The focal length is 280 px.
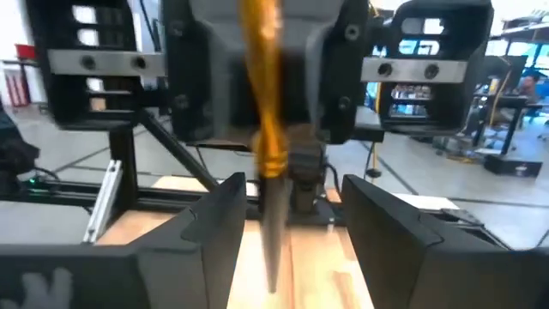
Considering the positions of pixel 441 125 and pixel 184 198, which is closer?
pixel 441 125

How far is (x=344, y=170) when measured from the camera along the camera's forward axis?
9.886 feet

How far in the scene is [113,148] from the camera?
0.516 m

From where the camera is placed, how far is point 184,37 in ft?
0.307

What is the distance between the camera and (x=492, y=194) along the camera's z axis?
283.2cm

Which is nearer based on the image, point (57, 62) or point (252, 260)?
point (57, 62)

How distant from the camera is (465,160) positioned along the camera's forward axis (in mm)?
3843

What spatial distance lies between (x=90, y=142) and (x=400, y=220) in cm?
404.6

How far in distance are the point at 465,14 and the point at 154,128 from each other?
19.29 inches

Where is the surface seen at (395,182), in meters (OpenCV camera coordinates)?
(1.326, 0.285, 2.970)

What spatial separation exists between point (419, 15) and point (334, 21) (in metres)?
0.049

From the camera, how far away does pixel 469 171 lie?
136.65 inches

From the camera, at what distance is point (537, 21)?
3787 mm

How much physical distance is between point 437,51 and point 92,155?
11.650 feet

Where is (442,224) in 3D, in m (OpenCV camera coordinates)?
(0.041, 0.017, 0.066)

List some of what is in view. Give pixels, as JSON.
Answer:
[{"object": "paint brush", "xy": [268, 146]}]

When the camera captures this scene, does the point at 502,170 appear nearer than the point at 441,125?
No

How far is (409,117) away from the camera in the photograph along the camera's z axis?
0.134 metres
